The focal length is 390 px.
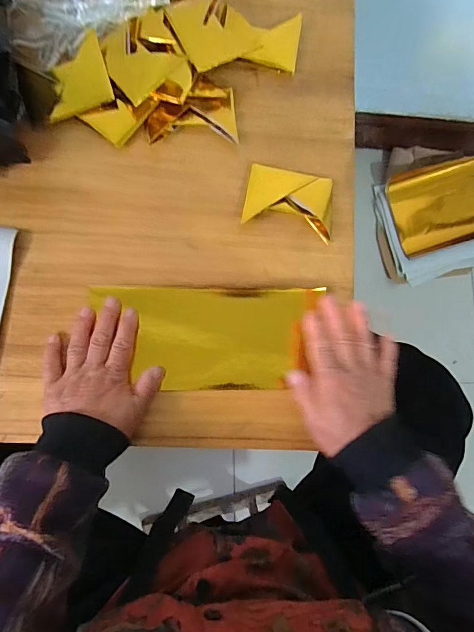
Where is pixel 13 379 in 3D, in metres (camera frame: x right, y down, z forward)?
(-0.222, 0.065, 0.391)

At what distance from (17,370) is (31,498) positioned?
15.0 centimetres

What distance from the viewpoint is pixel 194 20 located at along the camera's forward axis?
46.5 centimetres

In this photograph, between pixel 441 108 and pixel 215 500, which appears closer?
pixel 215 500

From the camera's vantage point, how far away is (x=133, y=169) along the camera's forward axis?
1.464ft

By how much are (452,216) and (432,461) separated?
2.680 feet

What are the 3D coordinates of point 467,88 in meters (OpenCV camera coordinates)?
(0.481, -0.469, 0.828)

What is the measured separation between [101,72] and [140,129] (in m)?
0.064

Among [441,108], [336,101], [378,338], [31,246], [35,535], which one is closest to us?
[35,535]

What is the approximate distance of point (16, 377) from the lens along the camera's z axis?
391 millimetres

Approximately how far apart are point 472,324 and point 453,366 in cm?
11.3

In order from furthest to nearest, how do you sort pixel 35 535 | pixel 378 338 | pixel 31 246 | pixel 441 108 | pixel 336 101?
pixel 441 108
pixel 336 101
pixel 31 246
pixel 378 338
pixel 35 535

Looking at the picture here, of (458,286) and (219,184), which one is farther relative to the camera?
(458,286)

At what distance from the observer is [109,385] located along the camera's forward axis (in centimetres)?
37.0

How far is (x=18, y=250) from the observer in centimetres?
41.5

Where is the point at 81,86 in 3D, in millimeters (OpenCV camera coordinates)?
(-164, -241, 440)

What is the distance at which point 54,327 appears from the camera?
0.409m

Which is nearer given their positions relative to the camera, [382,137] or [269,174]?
[269,174]

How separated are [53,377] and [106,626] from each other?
0.222 metres

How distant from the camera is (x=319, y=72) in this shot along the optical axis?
1.600 ft

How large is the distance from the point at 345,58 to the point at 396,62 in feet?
1.509

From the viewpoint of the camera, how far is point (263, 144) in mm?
466

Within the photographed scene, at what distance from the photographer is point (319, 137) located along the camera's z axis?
1.546 feet
